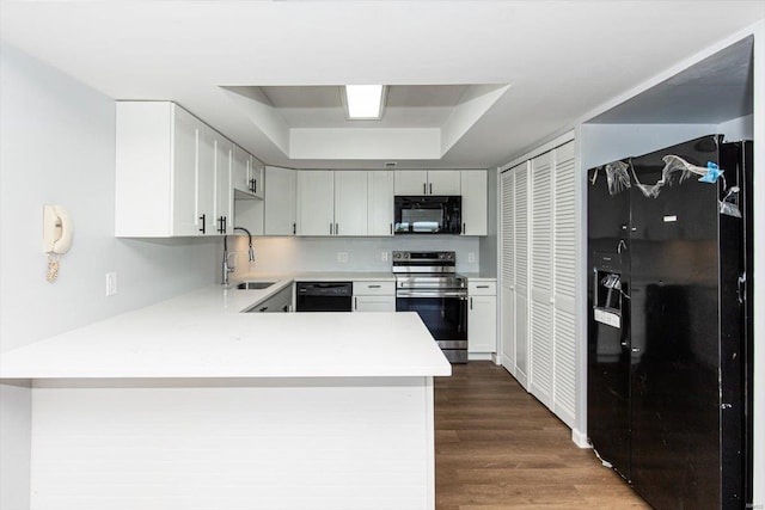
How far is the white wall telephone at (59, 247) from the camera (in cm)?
177.8
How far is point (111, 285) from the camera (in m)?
2.213
